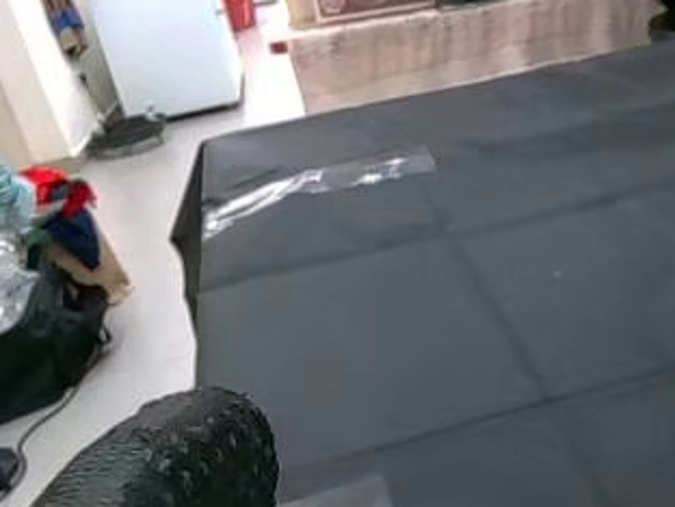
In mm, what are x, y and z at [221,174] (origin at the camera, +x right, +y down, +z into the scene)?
(-87, -61, 722)

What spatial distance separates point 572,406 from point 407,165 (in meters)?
0.33

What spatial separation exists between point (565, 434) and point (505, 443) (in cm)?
2.3

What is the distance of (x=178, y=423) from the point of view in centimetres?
8.6

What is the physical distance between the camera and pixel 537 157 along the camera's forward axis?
606 millimetres

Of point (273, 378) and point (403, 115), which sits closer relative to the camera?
point (273, 378)

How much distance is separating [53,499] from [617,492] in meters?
0.25

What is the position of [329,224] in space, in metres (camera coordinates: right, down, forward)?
(-0.003, -0.018, 0.571)

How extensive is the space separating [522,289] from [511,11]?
3.056 ft

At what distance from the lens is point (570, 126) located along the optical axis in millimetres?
651

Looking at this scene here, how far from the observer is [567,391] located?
34.5 cm

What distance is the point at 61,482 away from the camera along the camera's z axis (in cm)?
7.9

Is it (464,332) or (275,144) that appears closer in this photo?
(464,332)

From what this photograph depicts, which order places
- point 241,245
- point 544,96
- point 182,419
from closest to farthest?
point 182,419, point 241,245, point 544,96

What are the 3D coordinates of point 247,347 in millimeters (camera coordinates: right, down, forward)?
(-42, 46, 441)

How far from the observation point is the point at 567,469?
0.989ft

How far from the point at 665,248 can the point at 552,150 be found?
186mm

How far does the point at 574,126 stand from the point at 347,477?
407 millimetres

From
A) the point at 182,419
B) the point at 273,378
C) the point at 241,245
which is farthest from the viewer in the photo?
the point at 241,245

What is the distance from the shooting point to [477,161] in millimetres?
626

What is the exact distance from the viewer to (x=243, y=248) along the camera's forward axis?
56.3 cm

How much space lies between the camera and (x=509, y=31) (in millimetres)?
1286

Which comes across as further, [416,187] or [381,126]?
[381,126]
